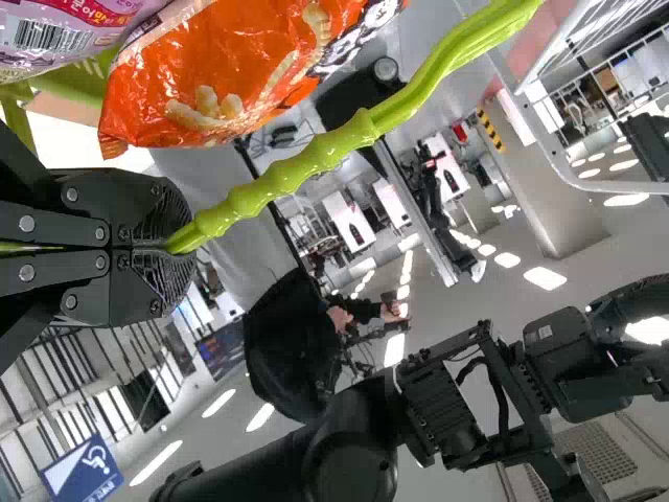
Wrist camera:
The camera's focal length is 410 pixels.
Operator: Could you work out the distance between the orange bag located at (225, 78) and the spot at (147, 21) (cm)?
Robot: approximately 4.7 centimetres
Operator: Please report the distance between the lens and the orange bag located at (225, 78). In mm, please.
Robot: approximately 226 millimetres
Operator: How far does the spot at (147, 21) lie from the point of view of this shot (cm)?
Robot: approximately 21.3 centimetres
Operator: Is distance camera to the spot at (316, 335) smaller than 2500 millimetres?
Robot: yes
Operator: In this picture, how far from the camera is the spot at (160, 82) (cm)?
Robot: approximately 22.1 centimetres
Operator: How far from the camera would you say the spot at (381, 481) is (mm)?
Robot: approximately 311 millimetres
